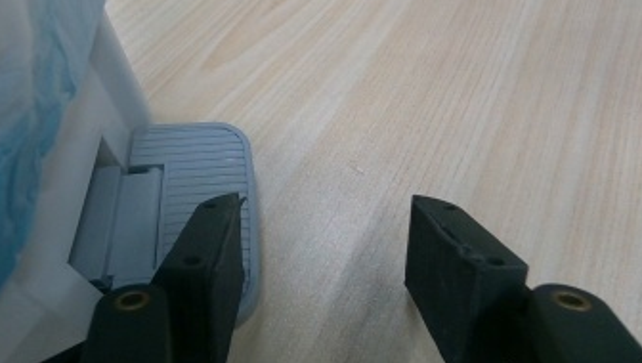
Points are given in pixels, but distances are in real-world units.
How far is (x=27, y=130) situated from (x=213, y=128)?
8.3cm

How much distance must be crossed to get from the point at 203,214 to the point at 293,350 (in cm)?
4.7

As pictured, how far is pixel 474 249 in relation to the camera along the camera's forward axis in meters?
0.07

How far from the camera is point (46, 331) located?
0.07 m

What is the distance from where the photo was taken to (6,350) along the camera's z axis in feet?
0.20

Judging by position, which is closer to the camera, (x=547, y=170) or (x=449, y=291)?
(x=449, y=291)

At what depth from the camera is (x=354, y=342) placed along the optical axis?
10.9 centimetres

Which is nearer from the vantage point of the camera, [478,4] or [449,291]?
[449,291]

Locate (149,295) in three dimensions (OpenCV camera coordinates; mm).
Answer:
(-26, 17, 61)

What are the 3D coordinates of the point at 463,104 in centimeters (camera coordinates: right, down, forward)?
(5.4, -2.9, 16.2)

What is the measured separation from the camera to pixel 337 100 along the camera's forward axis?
167 mm

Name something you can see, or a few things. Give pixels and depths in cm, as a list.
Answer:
- ribbed grey pedal (195, 170): 12.8 cm

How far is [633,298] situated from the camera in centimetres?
11.3

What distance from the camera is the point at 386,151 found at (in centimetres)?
14.9

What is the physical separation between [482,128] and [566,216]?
42 millimetres

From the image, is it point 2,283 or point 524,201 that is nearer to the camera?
point 2,283

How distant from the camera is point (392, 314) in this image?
0.11 metres
